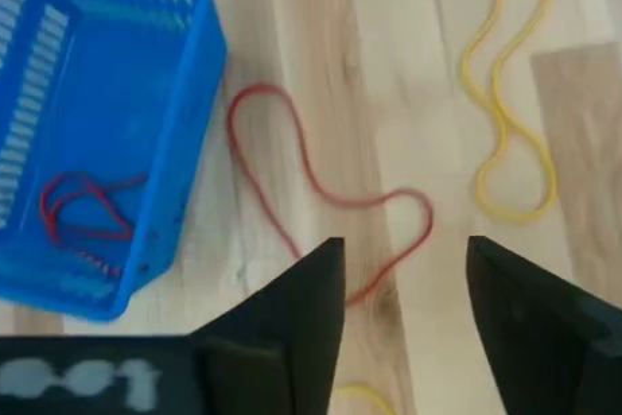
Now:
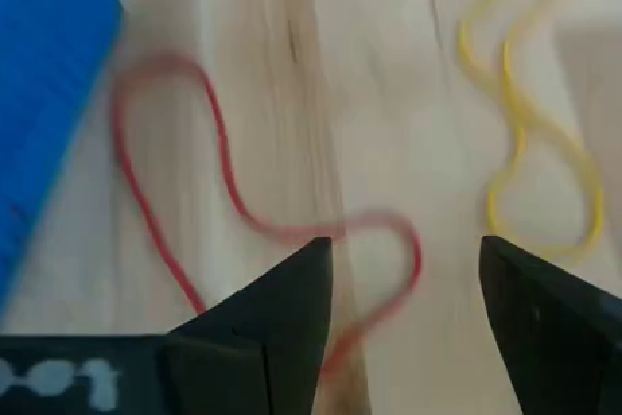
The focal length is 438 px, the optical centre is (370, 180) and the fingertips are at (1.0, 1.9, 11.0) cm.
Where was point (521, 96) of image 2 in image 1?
[505, 107]
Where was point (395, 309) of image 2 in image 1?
[416, 249]
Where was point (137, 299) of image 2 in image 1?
[255, 244]
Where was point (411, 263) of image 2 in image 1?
[426, 220]
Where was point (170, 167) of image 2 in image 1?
[269, 160]
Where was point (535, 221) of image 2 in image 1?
[509, 195]
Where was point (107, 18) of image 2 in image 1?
[216, 60]
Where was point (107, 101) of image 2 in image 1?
[223, 114]
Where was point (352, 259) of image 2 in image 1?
[388, 217]
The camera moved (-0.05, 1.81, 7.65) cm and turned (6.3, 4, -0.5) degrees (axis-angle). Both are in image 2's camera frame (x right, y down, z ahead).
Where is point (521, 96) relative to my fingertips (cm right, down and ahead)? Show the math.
Match in image 1: (505, 107)
Lens distortion: small
Corrected for the turn = (505, 107) rotated by (-6.3, -4, 0.5) degrees = (471, 158)
Shift in y = 158 - 96 = 62 px
Pixels from centre = 158 - 180 = -22 px
Depth = (focal length * move down - pixels from centre * move ahead) / shift = (438 * 1.81 - (-22) * 7.65) / 62 = (792.78 - (-168.3)) / 62 = 961.08 / 62 = 15.5 cm
Right of the camera = (x - centre x) * depth / focal length = (521 - 370) * 15.5 / 438 = 5.3 cm
Down from the camera = (y - centre y) * depth / focal length = (96 - 180) * 15.5 / 438 = -3.0 cm
From the fingertips = (right, down, depth) - fingertips = (5.3, -3.0, 15.5) - (1.0, 1.9, 11.0) = (4.3, -4.9, 4.5) cm
Would the fingertips close on that exact spot? no
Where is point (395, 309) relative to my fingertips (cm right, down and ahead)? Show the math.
Match in image 1: (416, 249)
Lens distortion: small, but there's too little parallax to triangulate reliably
Depth: about 13.8 cm
Right of the camera = (x - centre x) * depth / focal length = (395 - 370) * 13.8 / 438 = 0.8 cm
Down from the camera = (y - centre y) * depth / focal length = (309 - 180) * 13.8 / 438 = 4.1 cm
From the fingertips = (right, down, depth) - fingertips = (0.8, 4.1, 13.8) - (1.0, 1.9, 11.0) = (-0.2, 2.2, 2.8) cm
Would the fingertips close on that exact spot? no
